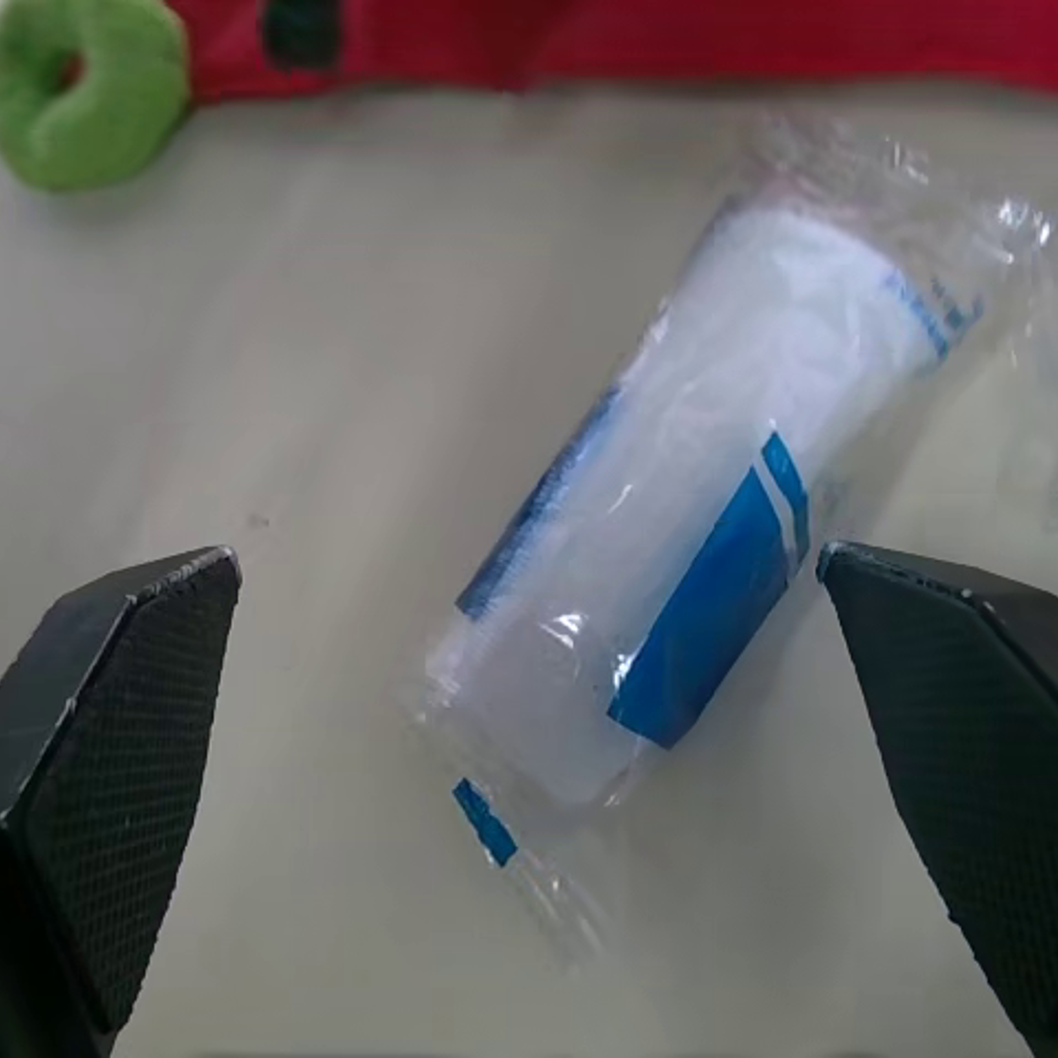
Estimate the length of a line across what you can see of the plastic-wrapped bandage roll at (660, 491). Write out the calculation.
Physical size: about 3.8 cm
Edges: (573, 437), (794, 575)
Size in pixels = sqrt((794 - 573)^2 + (575 - 437)^2) = 261 px
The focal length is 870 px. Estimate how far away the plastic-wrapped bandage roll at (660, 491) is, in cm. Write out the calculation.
Distance from the camera = focal length * physical size / size in pixels = 870 * 3.8 / 261 = 12.7 cm
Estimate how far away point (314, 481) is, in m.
0.184
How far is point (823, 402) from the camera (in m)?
0.122
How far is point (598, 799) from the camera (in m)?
0.127
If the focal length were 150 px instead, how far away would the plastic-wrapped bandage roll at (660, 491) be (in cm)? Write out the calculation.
Distance from the camera = focal length * physical size / size in pixels = 150 * 3.8 / 261 = 2.2 cm
